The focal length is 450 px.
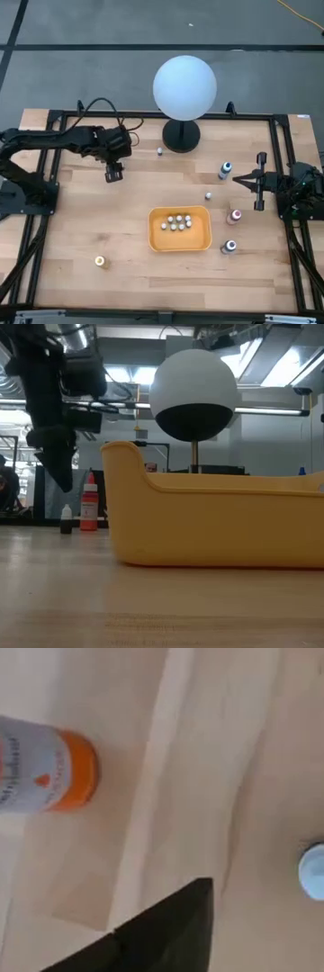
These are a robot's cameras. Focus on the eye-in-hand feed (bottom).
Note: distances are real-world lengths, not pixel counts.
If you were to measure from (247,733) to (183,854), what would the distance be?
0.059m

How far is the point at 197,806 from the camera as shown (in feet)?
0.652

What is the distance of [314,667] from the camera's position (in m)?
0.178

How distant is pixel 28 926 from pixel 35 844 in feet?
0.127

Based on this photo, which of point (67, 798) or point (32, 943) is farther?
point (32, 943)

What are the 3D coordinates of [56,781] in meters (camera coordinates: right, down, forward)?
(-0.038, -0.011, 0.184)

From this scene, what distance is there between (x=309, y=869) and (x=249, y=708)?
7.6 cm

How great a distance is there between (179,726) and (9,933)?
126 millimetres

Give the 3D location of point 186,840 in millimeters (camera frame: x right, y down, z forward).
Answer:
(11, 13, 201)

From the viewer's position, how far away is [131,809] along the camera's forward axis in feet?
0.688

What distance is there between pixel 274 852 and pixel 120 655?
0.110m

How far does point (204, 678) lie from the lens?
19.6 centimetres

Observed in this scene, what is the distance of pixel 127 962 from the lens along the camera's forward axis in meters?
0.066

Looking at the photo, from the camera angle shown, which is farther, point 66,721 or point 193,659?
point 66,721

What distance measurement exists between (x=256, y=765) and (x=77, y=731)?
8.4 cm

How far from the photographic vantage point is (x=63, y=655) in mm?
221

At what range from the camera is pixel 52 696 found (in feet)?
0.731

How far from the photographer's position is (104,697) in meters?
0.214

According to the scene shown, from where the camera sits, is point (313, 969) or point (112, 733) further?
point (112, 733)

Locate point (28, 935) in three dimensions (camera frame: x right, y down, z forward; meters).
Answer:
(-0.060, 0.058, 0.229)

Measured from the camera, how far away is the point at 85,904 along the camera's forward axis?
0.218 m
